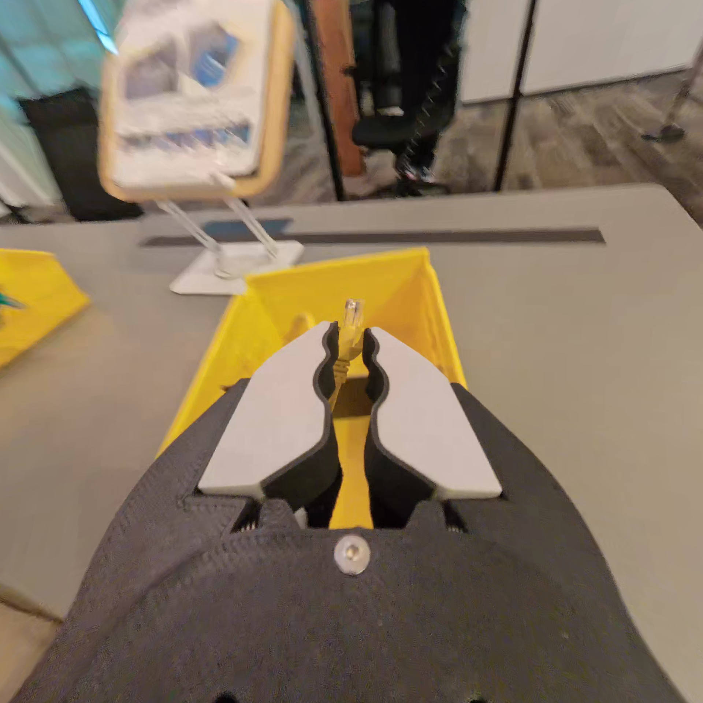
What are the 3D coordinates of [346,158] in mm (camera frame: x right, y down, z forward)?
(-41, -1707, 2612)

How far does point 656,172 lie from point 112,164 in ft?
9.256

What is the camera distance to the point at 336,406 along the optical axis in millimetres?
305

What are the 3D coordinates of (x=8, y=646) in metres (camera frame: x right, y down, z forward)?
(-0.306, 0.263, 0.263)

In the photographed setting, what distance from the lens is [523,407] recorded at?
291 mm

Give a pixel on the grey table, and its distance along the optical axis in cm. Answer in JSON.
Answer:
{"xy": [570, 342], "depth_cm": 33.1}

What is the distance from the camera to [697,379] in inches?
10.96

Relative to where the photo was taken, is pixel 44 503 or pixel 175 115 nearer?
pixel 44 503

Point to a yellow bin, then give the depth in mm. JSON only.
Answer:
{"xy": [334, 281], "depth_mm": 344}

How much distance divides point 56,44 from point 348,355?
681.5 cm

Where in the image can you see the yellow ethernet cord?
(348, 348)

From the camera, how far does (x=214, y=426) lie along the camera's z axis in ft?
0.251

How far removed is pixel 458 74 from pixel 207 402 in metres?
2.036

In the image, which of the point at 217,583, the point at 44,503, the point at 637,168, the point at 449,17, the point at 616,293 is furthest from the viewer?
the point at 637,168

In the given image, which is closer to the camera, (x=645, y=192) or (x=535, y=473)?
(x=535, y=473)

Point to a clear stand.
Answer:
(190, 106)

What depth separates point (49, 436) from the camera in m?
0.371

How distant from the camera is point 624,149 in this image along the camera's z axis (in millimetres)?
2157

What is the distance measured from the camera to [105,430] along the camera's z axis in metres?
0.364

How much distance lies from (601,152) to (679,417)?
2912 mm

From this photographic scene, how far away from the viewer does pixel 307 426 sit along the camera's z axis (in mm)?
77
